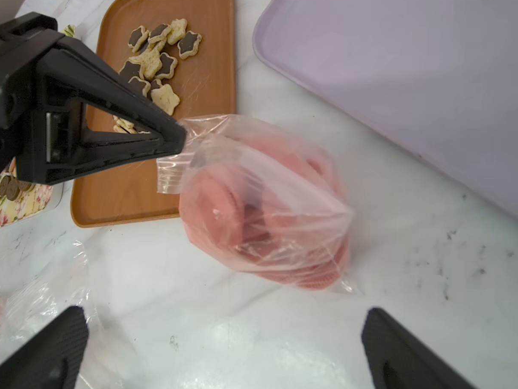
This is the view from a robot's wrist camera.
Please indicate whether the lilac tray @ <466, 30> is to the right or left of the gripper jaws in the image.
Right
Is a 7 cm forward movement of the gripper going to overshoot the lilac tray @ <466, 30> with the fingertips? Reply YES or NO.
NO
